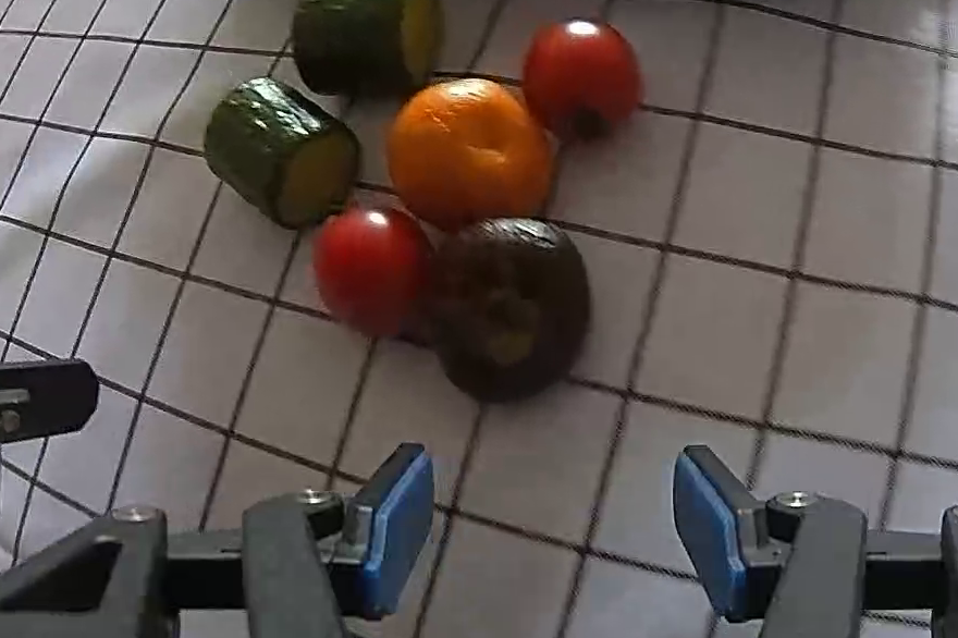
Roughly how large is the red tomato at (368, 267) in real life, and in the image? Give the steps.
Actual size ≈ 3.1 cm
Edges: (355, 326), (381, 210)
Size in the image = √((381 - 355)² + (326 - 210)²) = 119 px
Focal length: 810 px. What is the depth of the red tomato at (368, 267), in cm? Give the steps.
Distance = focal length · actual size / size in the image = 810 · 3.1 / 119 = 21.1 cm
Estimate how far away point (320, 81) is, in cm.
23.1
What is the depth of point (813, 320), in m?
0.206
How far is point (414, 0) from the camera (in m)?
0.224
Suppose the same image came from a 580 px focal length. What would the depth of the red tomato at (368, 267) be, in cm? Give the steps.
Distance = focal length · actual size / size in the image = 580 · 3.1 / 119 = 15.1 cm
